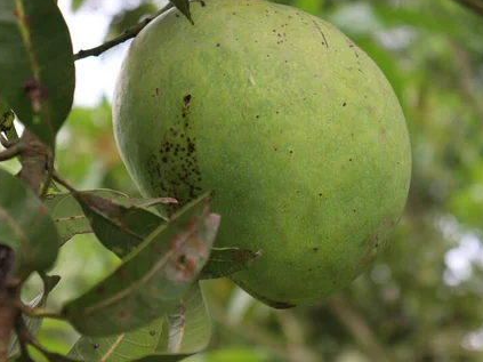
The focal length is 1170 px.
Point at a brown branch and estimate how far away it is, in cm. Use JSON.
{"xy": [120, 37], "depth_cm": 45.9}
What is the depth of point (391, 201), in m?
0.458
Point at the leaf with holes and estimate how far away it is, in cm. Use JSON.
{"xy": [24, 43], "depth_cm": 36.0}
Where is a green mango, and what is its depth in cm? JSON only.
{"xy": [268, 139], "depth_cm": 42.7}
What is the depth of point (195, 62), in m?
0.439
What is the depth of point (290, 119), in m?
0.429
